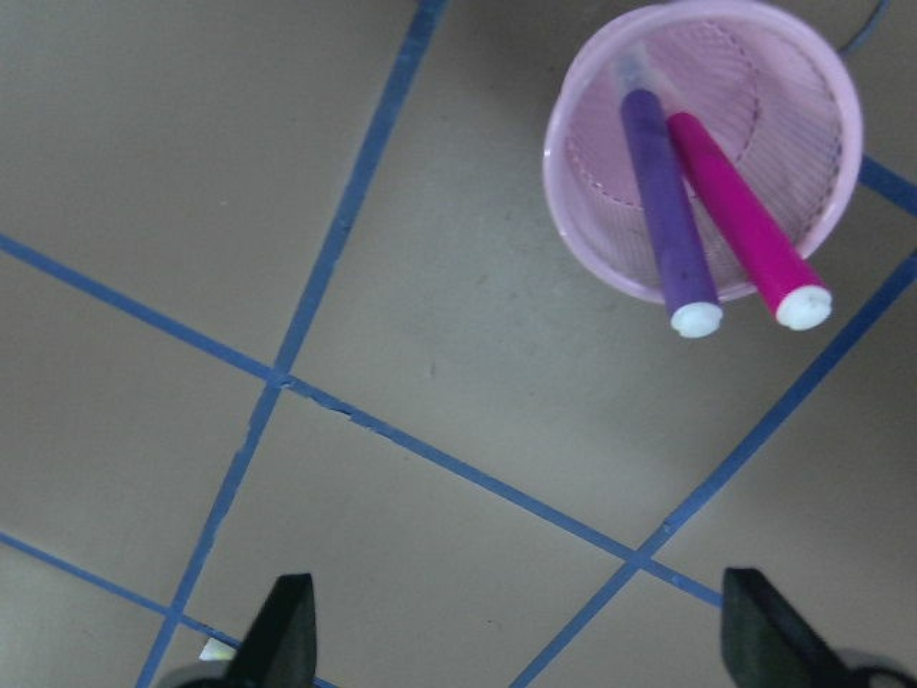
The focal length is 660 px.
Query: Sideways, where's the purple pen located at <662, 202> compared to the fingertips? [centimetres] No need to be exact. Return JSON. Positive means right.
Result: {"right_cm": 6}
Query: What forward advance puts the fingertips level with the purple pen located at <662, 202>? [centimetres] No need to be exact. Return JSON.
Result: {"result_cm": 10}
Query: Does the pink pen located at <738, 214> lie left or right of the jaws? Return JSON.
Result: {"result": "right"}
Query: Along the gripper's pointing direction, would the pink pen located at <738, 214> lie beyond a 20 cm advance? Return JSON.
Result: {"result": false}
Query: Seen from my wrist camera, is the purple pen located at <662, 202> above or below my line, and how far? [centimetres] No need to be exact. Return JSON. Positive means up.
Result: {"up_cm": 10}
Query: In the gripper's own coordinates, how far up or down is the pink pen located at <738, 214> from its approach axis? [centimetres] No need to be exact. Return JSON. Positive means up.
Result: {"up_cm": 10}
